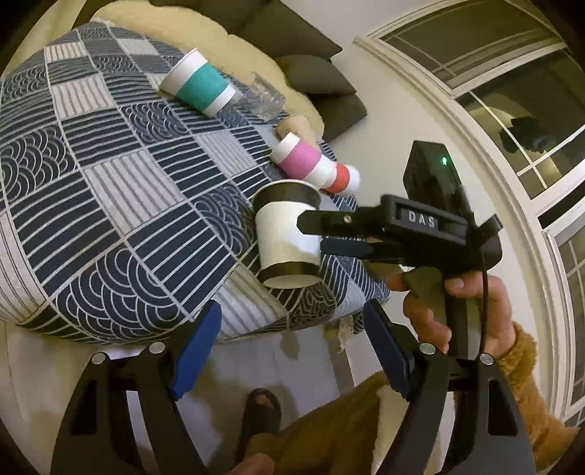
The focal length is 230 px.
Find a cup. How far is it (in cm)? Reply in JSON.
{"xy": [289, 253], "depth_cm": 19.6}
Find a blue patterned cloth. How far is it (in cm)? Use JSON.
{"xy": [127, 220], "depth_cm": 13.6}
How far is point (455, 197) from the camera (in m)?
0.14
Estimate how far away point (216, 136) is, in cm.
26.8
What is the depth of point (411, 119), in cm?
78.8
